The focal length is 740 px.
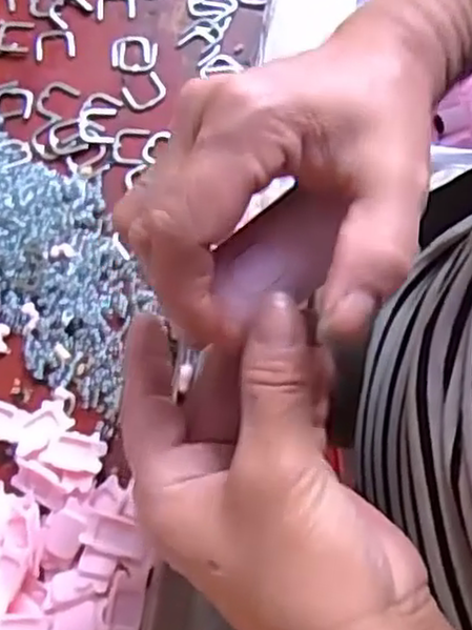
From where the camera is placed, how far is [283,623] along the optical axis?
198 mm

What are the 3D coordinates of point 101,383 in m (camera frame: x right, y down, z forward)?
(-0.057, 0.028, 0.320)

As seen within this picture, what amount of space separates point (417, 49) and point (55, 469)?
0.684ft

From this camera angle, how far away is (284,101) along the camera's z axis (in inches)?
7.65

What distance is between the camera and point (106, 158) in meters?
0.351

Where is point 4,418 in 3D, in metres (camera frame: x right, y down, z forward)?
(-0.095, 0.042, 0.315)

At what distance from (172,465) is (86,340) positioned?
0.111m

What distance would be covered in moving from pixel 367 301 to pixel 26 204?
0.660 feet

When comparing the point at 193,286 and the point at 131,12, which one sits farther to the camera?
the point at 131,12

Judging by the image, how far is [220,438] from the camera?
248mm

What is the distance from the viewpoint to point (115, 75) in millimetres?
363

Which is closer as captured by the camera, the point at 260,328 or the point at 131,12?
the point at 260,328

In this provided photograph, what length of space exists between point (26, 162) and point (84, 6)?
9.4 cm

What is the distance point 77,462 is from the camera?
1.000 ft

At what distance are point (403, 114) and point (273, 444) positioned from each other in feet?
0.325

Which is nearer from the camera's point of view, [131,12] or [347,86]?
[347,86]

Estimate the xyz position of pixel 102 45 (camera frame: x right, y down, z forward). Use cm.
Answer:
(-6.8, -13.7, 36.8)

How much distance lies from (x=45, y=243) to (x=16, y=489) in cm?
10.5

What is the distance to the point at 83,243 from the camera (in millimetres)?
334

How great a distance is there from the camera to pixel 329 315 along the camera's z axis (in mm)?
189

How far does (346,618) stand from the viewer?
0.194 metres
